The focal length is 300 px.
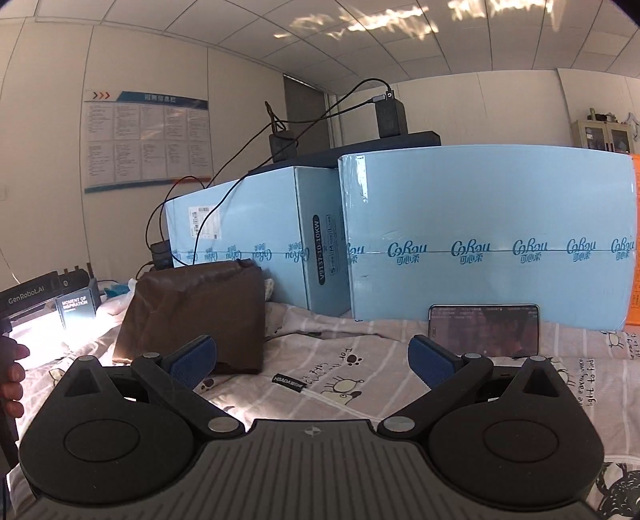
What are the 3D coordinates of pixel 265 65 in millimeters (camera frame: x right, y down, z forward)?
(-509, -2275, 2804)

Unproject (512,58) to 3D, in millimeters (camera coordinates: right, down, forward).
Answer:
(2395, -2468, 2262)

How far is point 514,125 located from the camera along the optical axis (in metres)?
2.793

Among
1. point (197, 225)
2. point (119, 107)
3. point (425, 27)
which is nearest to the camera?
point (197, 225)

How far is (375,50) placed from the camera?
2.571m

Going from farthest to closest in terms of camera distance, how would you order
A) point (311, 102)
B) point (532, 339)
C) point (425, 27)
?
point (311, 102) → point (425, 27) → point (532, 339)

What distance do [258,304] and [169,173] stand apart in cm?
209.1

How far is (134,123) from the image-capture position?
1.756 metres

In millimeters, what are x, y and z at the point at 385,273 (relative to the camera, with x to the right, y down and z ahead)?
(102, 9, 398)

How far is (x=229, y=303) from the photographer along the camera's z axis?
43.2 centimetres

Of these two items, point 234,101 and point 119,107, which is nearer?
point 119,107

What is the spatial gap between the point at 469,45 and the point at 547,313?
3413 millimetres

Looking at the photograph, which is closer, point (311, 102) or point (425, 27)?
point (425, 27)

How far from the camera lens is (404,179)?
14.22 inches

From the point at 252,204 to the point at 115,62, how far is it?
2209mm

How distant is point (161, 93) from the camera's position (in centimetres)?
189.1

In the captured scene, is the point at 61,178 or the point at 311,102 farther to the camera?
the point at 311,102

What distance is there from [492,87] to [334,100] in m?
2.321

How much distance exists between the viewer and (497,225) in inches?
12.75

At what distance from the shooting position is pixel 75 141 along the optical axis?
139.4cm

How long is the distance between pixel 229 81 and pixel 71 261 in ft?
7.055

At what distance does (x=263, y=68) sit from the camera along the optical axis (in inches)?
110.04

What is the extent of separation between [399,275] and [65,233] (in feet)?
6.516
